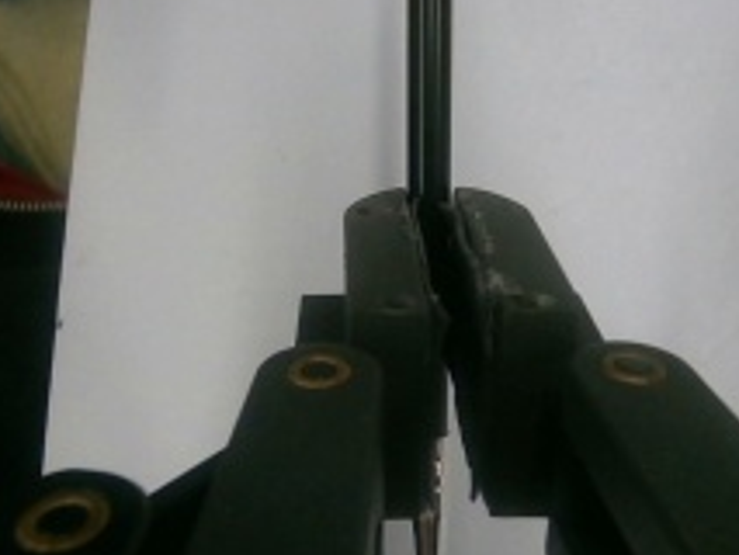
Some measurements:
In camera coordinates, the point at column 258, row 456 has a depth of 6.1cm.
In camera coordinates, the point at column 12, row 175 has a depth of 25.1cm.
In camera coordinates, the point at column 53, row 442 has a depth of 21.0cm.
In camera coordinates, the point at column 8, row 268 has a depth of 23.3cm.
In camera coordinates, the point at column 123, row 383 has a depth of 20.9cm.
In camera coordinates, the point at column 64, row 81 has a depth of 30.6cm.
